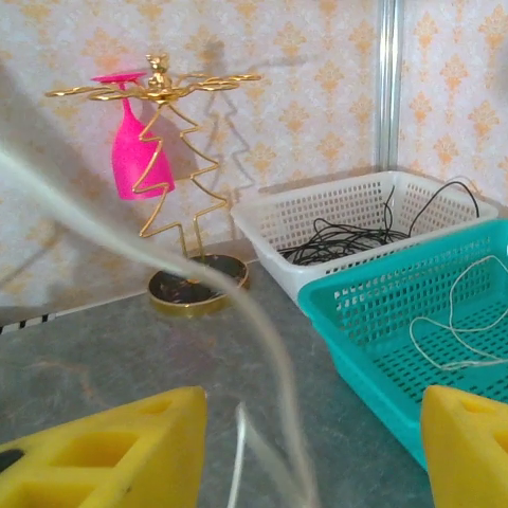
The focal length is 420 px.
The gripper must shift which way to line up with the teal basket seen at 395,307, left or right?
right

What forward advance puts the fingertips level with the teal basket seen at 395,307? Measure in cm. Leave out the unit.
35.5

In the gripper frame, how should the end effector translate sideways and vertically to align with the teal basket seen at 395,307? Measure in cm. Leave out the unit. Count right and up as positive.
(9.9, -21.1)

